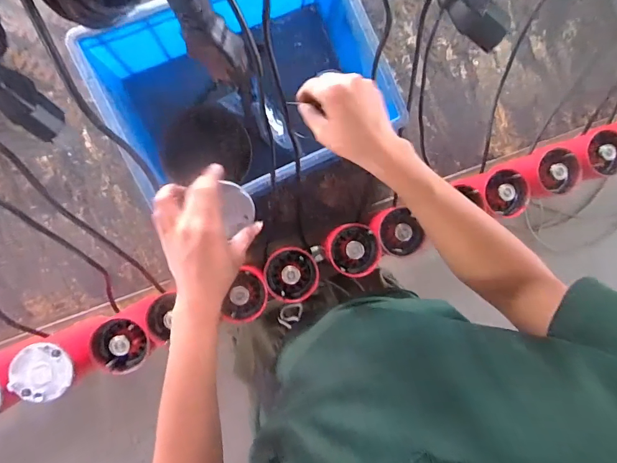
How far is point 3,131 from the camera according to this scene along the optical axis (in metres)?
0.658

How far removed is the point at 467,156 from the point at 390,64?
238 mm

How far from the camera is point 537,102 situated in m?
0.750

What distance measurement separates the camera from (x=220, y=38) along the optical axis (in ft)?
0.545

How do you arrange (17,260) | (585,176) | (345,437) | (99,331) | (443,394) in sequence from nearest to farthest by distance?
(443,394) → (345,437) → (99,331) → (585,176) → (17,260)

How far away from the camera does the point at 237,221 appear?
1.642 ft

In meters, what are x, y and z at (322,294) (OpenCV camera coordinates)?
(0.025, 0.109, 0.654)

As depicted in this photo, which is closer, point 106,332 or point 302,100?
point 302,100

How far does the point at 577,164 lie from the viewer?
57.1 centimetres

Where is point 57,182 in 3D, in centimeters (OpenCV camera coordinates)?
(-43.0, -8.5, 67.0)

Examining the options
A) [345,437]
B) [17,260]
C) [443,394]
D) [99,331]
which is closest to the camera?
[443,394]

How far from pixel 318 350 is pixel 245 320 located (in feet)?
0.468

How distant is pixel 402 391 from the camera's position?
1.064 feet

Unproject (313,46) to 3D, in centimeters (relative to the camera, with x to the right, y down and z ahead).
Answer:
(0.9, -34.2, 69.4)

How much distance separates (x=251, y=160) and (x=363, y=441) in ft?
1.495

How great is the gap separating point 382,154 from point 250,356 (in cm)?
43.2

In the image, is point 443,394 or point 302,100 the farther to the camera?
point 302,100

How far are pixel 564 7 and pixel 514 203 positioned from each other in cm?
48.5

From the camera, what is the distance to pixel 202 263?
1.413ft

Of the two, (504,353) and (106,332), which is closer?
(504,353)

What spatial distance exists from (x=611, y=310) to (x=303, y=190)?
0.486 meters

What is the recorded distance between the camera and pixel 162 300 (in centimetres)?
55.4

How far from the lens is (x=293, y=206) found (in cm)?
67.7
